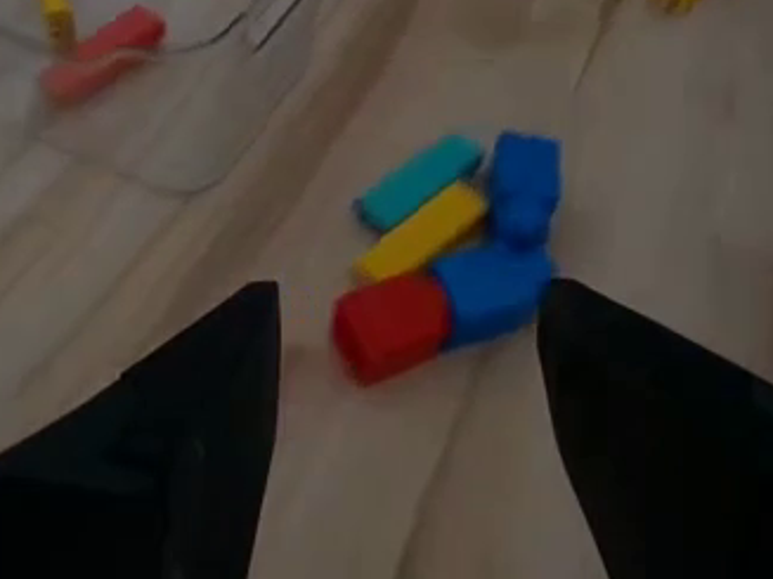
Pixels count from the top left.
Q: left/right distance from the fingertips to the long yellow block at (x=450, y=216)
a: left by 1.5 inches b: right by 1.5 inches
A: b
Q: fingertips—the red block at (x=393, y=313) distance?
a: 13.5 inches b: 5.6 inches c: 8.7 inches
A: c
Q: how far do I still have to push forward to be even with the long yellow block at (x=450, y=216)
a: 10.2 inches b: 5.9 inches c: 3.4 inches d: 17.6 inches
A: a
